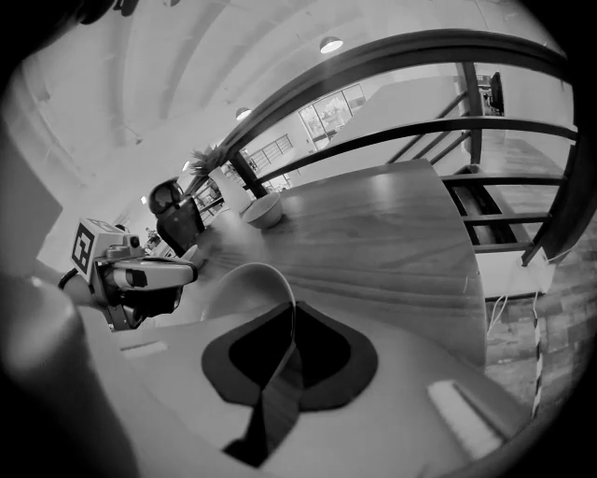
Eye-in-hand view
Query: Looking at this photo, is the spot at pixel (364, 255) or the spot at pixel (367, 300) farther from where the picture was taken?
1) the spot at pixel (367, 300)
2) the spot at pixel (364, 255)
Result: 2) the spot at pixel (364, 255)
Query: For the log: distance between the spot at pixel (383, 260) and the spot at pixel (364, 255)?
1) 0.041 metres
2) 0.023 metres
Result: 2) 0.023 metres
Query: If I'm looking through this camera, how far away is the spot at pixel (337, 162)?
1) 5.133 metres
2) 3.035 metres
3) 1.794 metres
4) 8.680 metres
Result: 3) 1.794 metres
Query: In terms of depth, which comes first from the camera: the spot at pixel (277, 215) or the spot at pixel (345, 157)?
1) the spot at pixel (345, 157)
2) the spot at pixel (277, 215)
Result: 2) the spot at pixel (277, 215)
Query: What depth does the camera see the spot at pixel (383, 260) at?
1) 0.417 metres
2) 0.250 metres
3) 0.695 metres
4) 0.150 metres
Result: 4) 0.150 metres
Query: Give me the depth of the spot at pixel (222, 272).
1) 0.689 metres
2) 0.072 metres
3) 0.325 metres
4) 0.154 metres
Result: 3) 0.325 metres
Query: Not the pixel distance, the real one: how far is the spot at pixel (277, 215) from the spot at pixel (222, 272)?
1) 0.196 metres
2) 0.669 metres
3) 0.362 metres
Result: 1) 0.196 metres
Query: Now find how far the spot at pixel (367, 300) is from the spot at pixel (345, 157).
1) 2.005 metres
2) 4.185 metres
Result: 1) 2.005 metres
